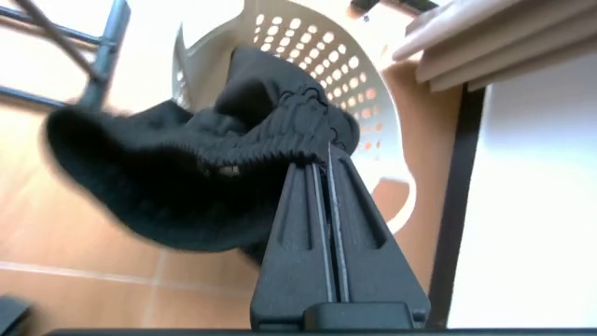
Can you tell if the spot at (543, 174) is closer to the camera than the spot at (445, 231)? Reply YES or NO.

YES

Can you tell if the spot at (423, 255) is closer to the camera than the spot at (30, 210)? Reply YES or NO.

NO

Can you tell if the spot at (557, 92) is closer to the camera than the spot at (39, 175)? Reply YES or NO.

NO

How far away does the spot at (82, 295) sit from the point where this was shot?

63.6 cm

